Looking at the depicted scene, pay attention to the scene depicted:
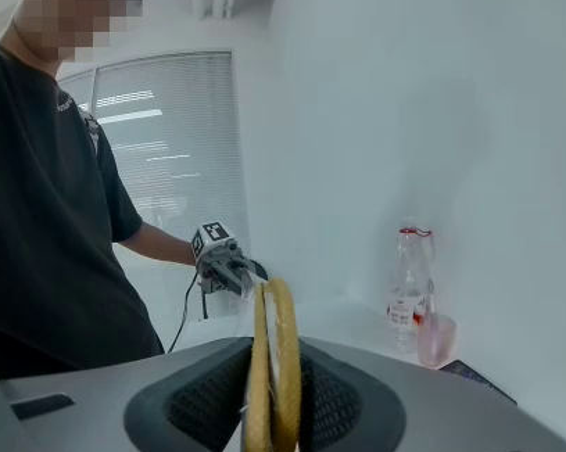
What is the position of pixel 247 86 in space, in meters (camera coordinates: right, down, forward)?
(-0.249, -1.038, 1.383)

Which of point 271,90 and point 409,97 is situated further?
point 271,90

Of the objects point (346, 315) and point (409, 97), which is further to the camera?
point (346, 315)

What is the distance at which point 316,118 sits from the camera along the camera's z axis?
83.1cm

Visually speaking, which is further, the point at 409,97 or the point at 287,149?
the point at 287,149

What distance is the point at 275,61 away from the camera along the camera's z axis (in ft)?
4.089

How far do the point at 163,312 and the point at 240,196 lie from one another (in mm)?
1072

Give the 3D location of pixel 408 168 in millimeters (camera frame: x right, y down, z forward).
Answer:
(296, -136, 449)

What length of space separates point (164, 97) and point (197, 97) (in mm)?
257

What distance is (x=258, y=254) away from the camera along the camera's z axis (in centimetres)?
147.1

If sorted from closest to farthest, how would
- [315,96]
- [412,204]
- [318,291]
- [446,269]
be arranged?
[446,269], [412,204], [315,96], [318,291]

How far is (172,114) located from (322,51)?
3.753 ft

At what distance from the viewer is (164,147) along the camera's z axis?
132.0 cm

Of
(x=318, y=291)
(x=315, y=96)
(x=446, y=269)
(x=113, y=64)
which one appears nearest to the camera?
(x=446, y=269)

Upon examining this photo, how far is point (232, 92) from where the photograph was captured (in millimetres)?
1385

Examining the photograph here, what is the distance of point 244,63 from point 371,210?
1529 millimetres

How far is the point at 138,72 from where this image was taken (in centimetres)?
121.4

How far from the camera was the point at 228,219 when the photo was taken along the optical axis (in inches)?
56.95

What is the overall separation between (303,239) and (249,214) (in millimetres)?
510

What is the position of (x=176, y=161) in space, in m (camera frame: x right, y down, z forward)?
(-0.746, -0.465, 1.347)

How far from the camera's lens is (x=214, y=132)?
1.383 meters

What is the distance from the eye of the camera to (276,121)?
4.310 feet

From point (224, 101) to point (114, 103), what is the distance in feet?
2.862
